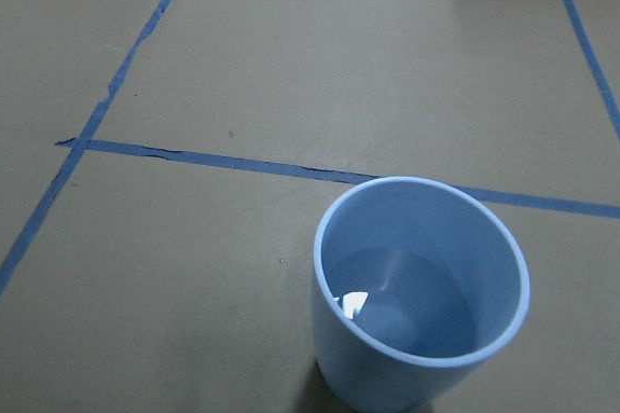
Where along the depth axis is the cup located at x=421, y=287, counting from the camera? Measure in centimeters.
approximately 24.1 centimeters
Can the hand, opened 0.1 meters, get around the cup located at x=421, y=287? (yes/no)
yes
